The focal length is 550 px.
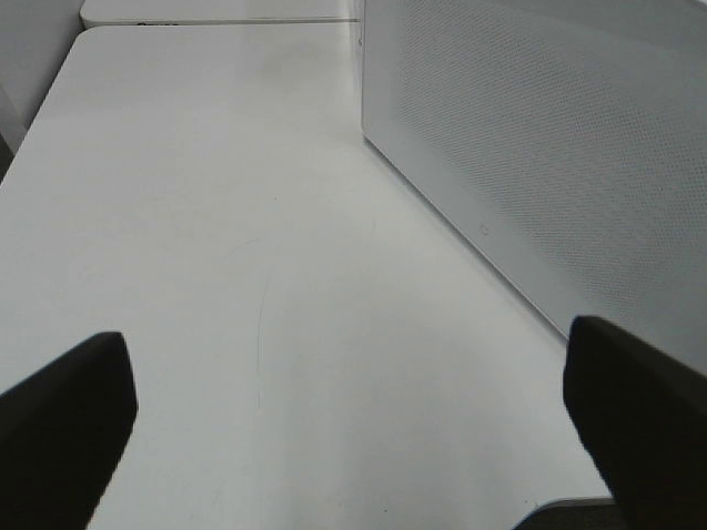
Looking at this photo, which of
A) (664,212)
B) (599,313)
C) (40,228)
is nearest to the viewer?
(664,212)

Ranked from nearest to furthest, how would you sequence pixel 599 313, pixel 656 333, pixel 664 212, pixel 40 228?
pixel 664 212, pixel 656 333, pixel 599 313, pixel 40 228

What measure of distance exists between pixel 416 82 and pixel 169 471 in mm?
328

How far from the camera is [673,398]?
88 millimetres

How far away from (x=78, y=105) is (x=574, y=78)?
0.51m

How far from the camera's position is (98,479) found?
0.11 metres

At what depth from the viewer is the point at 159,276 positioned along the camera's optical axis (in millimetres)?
446

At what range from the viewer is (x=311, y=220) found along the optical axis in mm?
484

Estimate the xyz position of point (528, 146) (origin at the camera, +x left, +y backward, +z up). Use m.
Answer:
(-0.113, -0.351, 0.076)

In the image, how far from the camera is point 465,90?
381 millimetres

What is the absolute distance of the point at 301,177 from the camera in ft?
1.70

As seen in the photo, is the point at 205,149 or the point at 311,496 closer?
the point at 311,496

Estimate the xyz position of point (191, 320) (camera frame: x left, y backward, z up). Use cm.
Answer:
(12.4, -42.1, -4.3)

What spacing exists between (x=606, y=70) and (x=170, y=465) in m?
0.34

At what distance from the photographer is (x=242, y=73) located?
62.4 centimetres

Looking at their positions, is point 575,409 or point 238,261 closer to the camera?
point 575,409

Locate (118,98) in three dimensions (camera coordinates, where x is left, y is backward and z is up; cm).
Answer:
(25.8, -59.7, 18.3)

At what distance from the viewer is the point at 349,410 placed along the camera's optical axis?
37.7 centimetres

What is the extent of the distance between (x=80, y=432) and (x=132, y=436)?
29.4cm

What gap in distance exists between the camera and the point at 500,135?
1.215 feet

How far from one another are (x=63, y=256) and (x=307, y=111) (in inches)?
10.88

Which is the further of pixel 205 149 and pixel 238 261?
pixel 205 149

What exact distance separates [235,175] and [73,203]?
146mm
